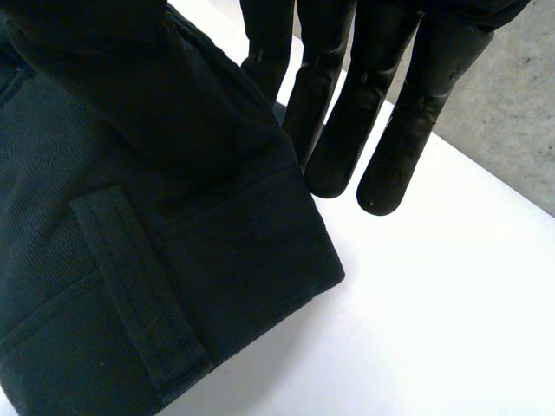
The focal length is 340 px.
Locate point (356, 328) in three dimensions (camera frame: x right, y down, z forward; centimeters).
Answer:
(7.4, 11.1, 30.7)

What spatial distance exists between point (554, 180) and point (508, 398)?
34.7 centimetres

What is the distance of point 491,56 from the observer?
507 mm

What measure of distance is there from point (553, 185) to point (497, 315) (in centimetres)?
26.9

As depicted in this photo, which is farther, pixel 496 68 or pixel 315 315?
pixel 496 68

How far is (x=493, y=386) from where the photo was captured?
30.5 cm

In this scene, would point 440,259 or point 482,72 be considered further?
point 482,72

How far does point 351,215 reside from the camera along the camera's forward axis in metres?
0.389

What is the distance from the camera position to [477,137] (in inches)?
21.48

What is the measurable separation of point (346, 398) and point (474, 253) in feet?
0.786

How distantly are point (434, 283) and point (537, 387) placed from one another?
0.124 meters

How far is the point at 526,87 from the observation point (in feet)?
1.604

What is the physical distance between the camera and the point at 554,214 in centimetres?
50.4

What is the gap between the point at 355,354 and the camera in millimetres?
293

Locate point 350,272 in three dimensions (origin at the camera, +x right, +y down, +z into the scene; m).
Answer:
(0.076, 0.068, 0.342)

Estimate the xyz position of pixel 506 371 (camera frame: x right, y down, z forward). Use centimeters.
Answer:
(21.8, 15.6, 31.7)

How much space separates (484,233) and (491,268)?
0.052 metres

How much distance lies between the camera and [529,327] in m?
0.353

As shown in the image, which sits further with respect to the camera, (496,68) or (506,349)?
(496,68)

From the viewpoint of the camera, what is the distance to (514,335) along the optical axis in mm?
343

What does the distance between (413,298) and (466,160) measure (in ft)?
1.008
